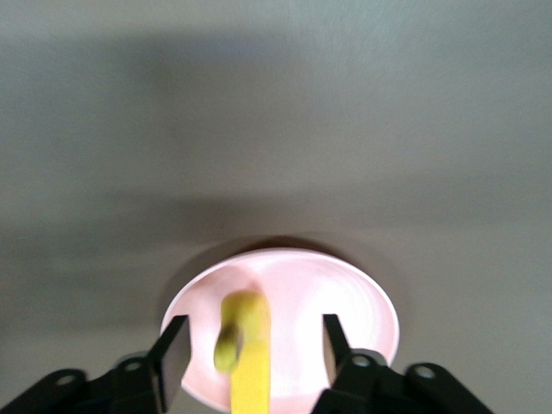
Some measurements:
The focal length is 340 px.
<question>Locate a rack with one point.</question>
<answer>no rack in view</answer>
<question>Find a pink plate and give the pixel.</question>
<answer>(353, 297)</answer>
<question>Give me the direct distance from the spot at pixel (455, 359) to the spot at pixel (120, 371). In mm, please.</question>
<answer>318mm</answer>
